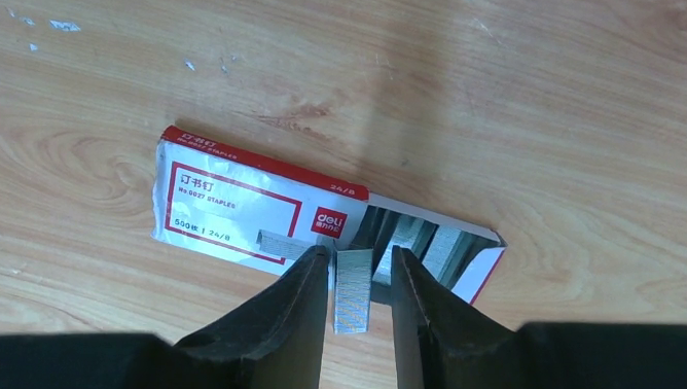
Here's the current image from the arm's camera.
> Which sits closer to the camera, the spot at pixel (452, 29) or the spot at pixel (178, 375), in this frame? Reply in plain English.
Between the spot at pixel (178, 375) and the spot at pixel (452, 29), the nearer to the camera turns out to be the spot at pixel (178, 375).
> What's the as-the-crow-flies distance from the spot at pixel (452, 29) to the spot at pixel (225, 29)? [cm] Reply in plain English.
The straight-line distance between the spot at pixel (452, 29) and the spot at pixel (225, 29) is 6.6 cm.
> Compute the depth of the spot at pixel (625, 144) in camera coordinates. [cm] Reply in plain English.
Judging by eye, the spot at pixel (625, 144) is 13.6 cm from the camera.
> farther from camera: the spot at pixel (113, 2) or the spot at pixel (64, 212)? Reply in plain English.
Of the spot at pixel (113, 2) and the spot at pixel (64, 212), the more remote from the camera is the spot at pixel (64, 212).
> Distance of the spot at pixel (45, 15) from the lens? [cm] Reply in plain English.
From where the picture was taken, the spot at pixel (45, 15) is about 13.5 cm away.
